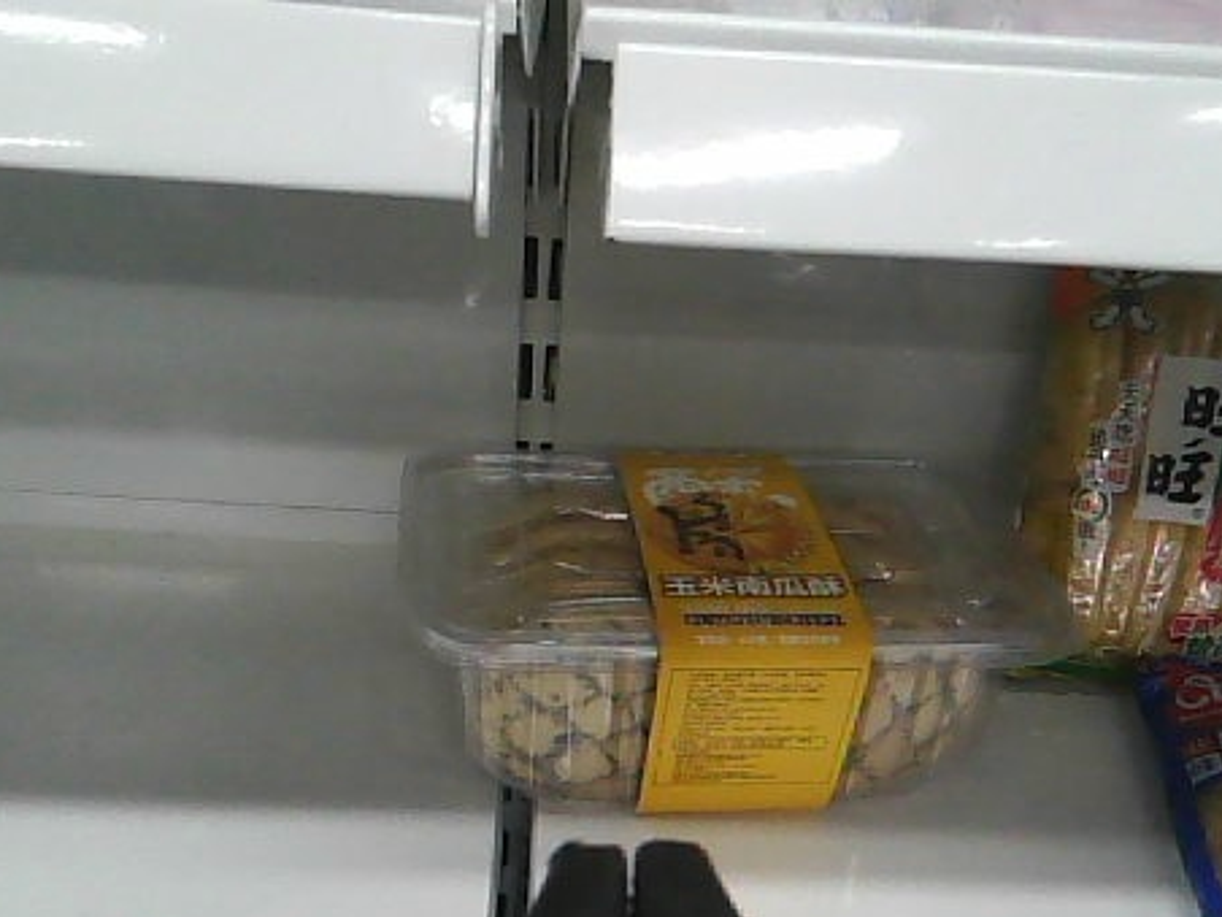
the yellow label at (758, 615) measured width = 7 centimeters
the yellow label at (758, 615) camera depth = 45 centimeters
